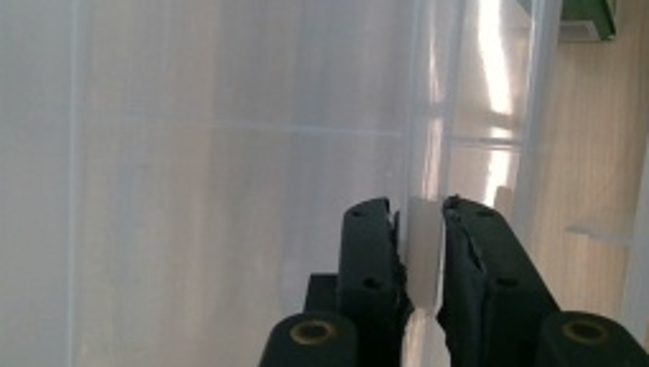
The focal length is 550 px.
So how far is pixel x=479, y=228 from pixel x=118, y=177 in inches? 7.1 inches.
Kindly provide the distance between pixel x=207, y=29 and pixel x=243, y=93. Give it in inches. 1.1 inches.
What's the distance from my viewpoint to pixel x=357, y=177 in inches? 7.3 inches.
what's the real distance pixel x=357, y=177 to pixel x=584, y=187
Give it in inches. 4.3 inches.
Is pixel x=479, y=228 further away from the camera than pixel x=207, y=29? Yes or no? No.
